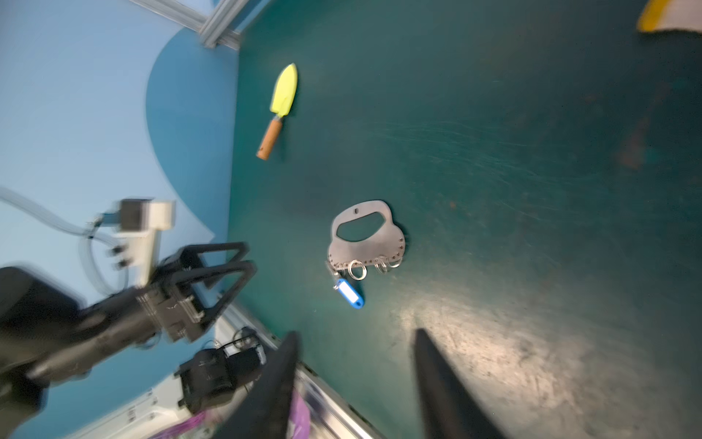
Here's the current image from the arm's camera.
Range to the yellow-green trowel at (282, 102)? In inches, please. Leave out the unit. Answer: 20.4
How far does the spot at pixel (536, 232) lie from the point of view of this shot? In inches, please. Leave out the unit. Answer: 8.5
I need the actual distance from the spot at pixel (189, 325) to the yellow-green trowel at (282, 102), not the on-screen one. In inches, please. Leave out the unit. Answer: 16.1
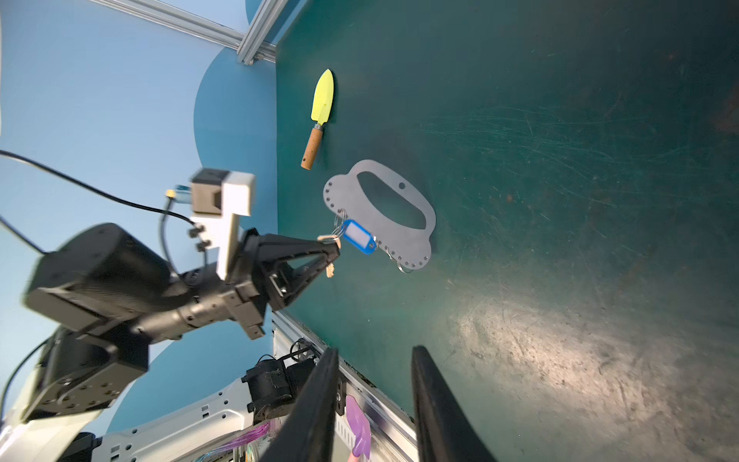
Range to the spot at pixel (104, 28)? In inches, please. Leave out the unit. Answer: 22.6
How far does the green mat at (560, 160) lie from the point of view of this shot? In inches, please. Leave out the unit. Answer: 8.8
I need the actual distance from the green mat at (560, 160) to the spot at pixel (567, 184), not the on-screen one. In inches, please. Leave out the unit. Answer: 0.8
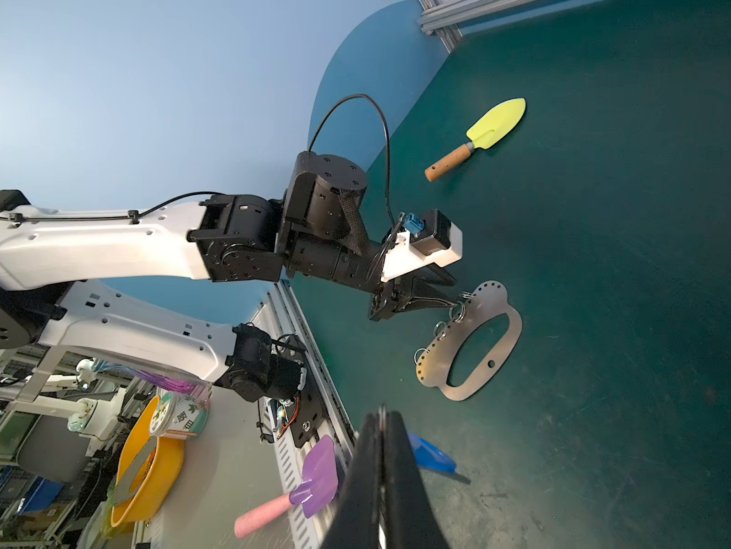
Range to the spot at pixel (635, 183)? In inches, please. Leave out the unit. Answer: 12.2
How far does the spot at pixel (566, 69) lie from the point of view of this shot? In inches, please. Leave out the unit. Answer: 17.3
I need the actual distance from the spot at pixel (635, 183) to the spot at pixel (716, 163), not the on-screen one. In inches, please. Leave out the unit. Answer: 2.3
